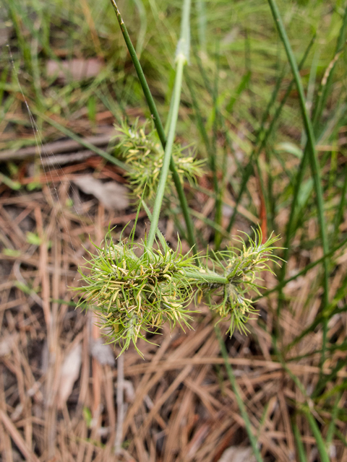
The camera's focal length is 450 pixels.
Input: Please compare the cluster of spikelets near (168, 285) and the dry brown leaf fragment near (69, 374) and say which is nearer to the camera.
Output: The cluster of spikelets
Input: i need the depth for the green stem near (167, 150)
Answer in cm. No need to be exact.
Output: Approximately 12 centimeters
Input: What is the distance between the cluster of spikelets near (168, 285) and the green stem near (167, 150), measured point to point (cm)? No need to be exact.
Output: Approximately 4 centimeters
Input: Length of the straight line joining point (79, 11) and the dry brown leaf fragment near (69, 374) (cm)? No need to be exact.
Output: Approximately 21 centimeters
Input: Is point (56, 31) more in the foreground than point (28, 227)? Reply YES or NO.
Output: NO
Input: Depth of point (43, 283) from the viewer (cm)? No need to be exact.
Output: Approximately 23 centimeters
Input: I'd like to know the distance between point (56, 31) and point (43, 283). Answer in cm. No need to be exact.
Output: Approximately 16 centimeters
